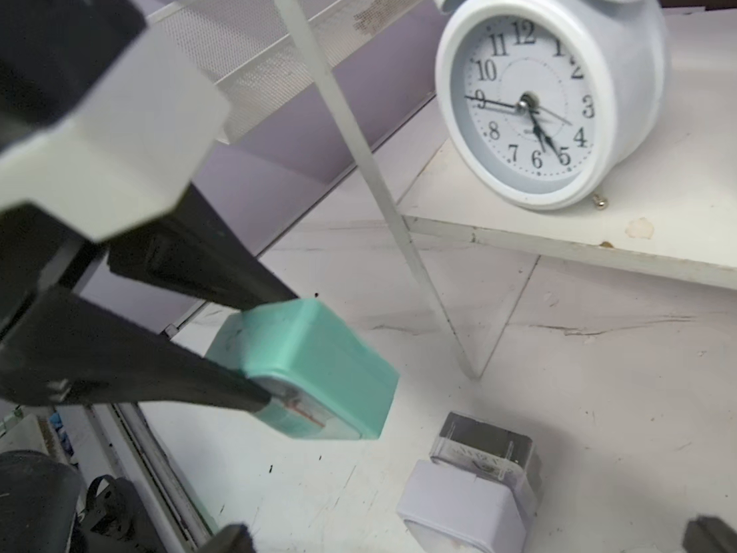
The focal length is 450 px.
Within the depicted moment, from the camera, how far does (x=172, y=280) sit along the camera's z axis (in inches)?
8.21

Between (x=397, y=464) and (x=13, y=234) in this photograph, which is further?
(x=397, y=464)

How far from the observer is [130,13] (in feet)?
0.307

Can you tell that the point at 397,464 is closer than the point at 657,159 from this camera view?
No

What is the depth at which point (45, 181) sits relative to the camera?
0.094m

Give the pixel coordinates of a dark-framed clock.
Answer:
(485, 446)

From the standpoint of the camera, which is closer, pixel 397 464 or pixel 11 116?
pixel 11 116

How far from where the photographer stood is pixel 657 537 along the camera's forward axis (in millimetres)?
225

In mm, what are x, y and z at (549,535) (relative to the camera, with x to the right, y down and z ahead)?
(111, 149, 255)

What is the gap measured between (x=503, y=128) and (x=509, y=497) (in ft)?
0.581

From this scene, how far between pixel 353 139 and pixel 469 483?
17.8 centimetres

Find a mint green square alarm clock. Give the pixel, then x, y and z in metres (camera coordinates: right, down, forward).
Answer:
[312,368], at (-0.019, 0.032, 0.175)

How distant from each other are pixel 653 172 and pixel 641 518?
190 millimetres

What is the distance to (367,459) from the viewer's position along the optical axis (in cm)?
34.8

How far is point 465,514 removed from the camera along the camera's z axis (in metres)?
0.229

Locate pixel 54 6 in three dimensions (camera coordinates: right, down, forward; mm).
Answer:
(-48, -39, 84)

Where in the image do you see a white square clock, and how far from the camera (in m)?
(467, 521), 0.227 m

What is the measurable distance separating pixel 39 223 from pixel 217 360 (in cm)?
7.0

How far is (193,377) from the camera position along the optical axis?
0.164m

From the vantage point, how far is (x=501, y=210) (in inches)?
8.27
